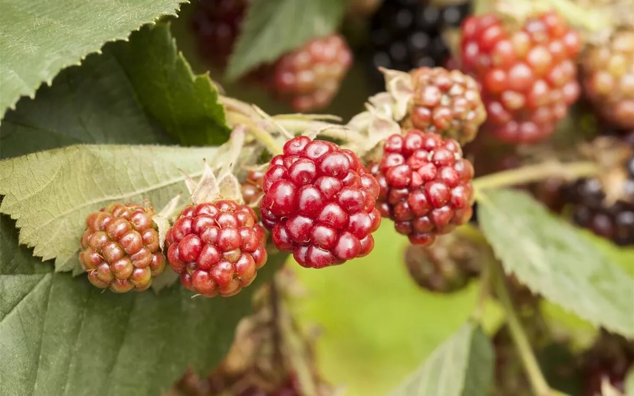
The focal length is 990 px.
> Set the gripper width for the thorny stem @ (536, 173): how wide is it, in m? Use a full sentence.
The breadth of the thorny stem @ (536, 173) is about 0.003m.
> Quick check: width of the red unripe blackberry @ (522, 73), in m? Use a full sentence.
The red unripe blackberry @ (522, 73) is approximately 0.019m in width.
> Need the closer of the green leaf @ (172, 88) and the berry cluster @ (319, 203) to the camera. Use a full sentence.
Of the green leaf @ (172, 88) and the berry cluster @ (319, 203), the lower depth value goes to the berry cluster.
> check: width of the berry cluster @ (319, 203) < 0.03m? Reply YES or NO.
YES
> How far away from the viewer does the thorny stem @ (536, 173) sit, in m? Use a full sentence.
In camera coordinates, the thorny stem @ (536, 173) has a depth of 0.185m.
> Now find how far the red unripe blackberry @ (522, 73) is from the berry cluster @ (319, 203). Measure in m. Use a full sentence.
Measured point to point, the berry cluster @ (319, 203) and the red unripe blackberry @ (522, 73) are 0.071m apart.
